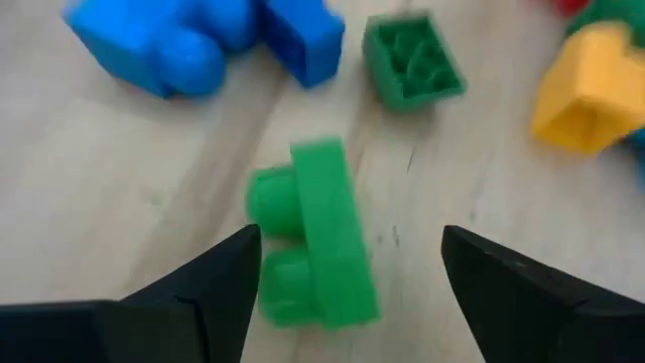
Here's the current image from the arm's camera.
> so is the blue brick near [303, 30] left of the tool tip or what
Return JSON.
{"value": true}
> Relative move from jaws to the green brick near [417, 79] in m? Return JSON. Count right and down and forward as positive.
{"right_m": 0.031, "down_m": -0.048, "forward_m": 0.056}
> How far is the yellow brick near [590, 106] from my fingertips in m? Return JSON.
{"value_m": 0.117}
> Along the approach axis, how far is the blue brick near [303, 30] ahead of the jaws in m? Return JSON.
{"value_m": 0.057}
